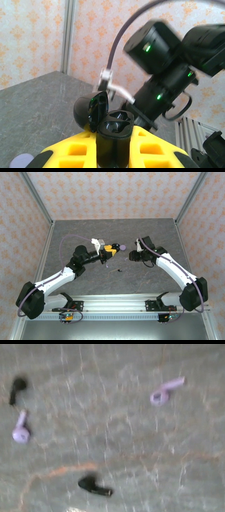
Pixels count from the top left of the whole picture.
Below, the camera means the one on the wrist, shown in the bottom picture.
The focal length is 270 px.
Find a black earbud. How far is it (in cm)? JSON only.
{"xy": [95, 487], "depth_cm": 25.2}
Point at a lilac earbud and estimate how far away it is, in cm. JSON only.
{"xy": [20, 432], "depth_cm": 27.6}
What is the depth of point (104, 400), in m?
0.25
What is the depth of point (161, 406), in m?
0.23
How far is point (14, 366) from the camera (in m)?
0.29
